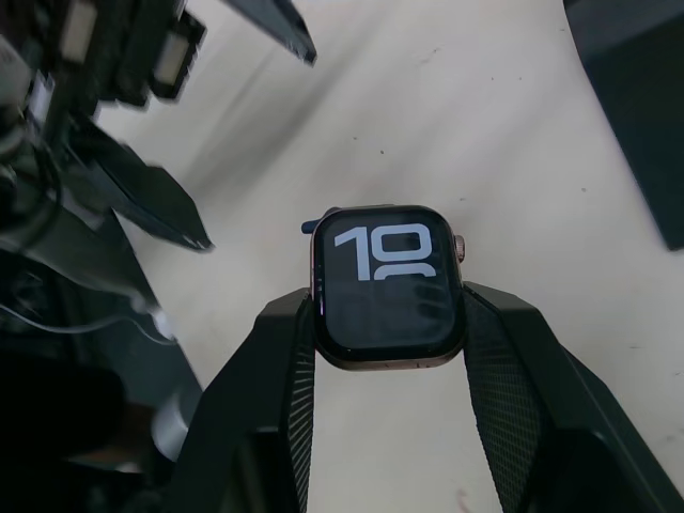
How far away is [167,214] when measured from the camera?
0.14 m

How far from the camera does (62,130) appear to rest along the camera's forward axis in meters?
0.15

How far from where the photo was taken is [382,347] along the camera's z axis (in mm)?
88

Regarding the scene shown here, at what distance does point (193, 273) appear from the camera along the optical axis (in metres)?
0.27

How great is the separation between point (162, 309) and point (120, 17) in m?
0.18

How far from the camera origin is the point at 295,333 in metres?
0.08

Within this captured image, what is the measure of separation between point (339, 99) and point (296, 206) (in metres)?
0.07

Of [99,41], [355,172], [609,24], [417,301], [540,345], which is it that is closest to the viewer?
[540,345]

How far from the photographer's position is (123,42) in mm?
142

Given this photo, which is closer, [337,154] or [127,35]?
[127,35]

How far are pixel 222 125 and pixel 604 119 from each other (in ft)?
0.81

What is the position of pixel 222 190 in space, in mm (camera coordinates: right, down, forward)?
(-82, -44, 282)

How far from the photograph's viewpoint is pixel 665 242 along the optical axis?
0.477ft

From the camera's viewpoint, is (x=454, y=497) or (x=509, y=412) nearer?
(x=509, y=412)

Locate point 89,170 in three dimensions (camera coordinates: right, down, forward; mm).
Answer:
(-90, -30, 145)

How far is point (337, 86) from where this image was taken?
0.26 m

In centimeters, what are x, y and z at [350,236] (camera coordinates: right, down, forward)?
(0.2, -0.5, 10.1)

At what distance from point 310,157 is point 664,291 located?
18.4 centimetres

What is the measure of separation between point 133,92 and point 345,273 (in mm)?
123

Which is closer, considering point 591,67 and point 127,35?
point 127,35

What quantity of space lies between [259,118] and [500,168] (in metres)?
0.18

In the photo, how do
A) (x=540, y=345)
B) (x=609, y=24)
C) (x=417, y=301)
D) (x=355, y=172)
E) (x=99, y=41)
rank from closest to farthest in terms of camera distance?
(x=540, y=345)
(x=417, y=301)
(x=99, y=41)
(x=609, y=24)
(x=355, y=172)

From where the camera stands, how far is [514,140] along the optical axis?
19.0 cm
